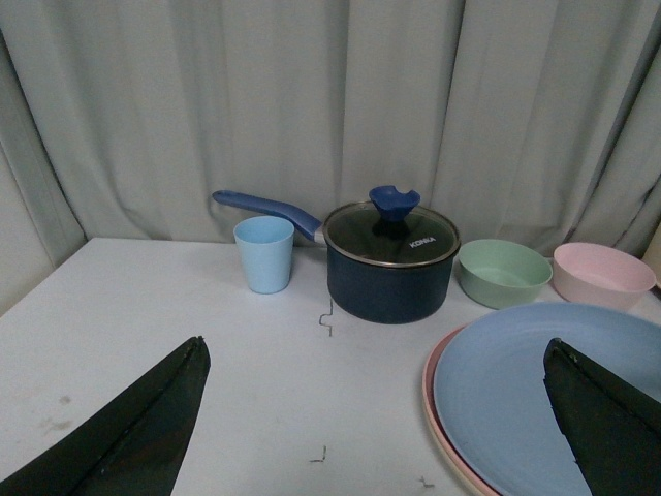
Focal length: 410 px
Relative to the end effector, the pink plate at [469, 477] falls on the right.
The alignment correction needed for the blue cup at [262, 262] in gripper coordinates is 4 inches to the left and 8 inches down.
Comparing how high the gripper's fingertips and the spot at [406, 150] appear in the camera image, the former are lower.
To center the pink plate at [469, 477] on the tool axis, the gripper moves 4 inches to the right and 9 inches down.
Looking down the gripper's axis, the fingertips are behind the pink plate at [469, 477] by 4 inches.
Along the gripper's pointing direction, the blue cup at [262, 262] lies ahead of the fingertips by 14 inches.
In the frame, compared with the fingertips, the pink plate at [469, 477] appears lower.
